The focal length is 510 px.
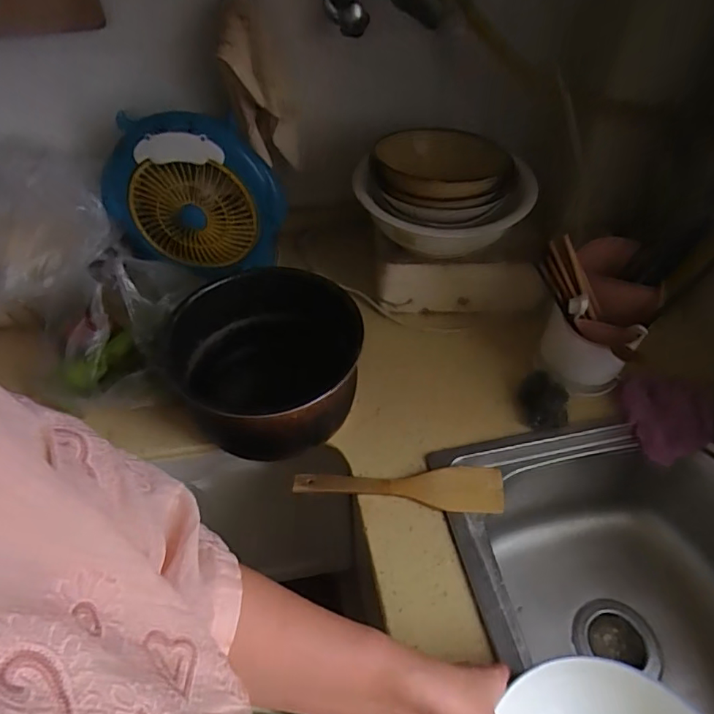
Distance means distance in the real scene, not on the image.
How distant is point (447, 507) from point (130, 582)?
410 mm

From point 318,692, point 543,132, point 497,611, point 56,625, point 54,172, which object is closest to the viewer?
point 56,625

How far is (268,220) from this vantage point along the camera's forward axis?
75.4 cm

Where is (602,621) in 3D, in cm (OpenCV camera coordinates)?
(32.8, 35.3, 68.4)

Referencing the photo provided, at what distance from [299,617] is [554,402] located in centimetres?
43.6

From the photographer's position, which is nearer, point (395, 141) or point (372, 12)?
point (372, 12)

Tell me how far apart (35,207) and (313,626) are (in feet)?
1.946

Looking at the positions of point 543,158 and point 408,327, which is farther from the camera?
point 543,158

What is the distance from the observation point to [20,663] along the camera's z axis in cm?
17.6

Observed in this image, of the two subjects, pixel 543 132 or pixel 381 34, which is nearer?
pixel 381 34

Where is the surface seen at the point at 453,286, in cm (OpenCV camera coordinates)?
(14.3, -10.3, 75.8)

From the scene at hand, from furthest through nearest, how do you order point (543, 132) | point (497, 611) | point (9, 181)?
point (543, 132) > point (9, 181) > point (497, 611)

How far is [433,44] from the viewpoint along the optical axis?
2.280ft

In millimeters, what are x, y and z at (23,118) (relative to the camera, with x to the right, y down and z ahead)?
(-481, -344, 742)

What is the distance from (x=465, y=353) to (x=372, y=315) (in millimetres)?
149

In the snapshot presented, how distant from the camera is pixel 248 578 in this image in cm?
35.2

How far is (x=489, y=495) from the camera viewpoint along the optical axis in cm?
58.7

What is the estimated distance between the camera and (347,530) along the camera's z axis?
2.718 feet

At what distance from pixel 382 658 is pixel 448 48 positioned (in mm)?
735

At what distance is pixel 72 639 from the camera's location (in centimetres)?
19.2

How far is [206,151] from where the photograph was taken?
0.674 meters

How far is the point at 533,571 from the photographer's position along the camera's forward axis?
727 millimetres

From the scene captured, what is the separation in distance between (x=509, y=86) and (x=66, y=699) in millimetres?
953
